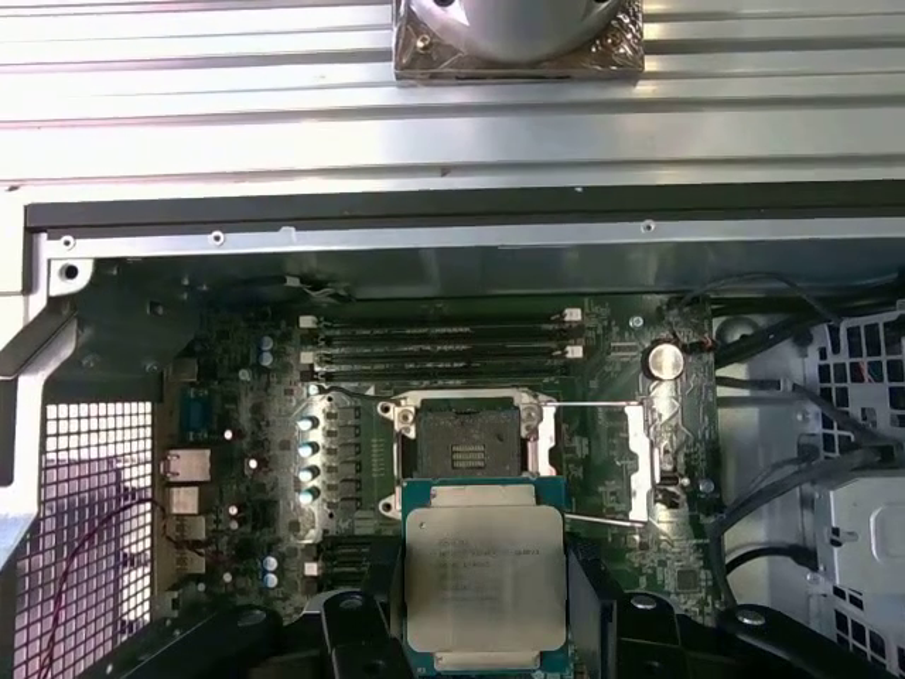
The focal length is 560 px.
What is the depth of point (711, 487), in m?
0.32
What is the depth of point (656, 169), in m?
0.36
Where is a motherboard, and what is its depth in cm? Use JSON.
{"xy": [308, 409], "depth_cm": 32.3}
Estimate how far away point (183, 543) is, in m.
0.30
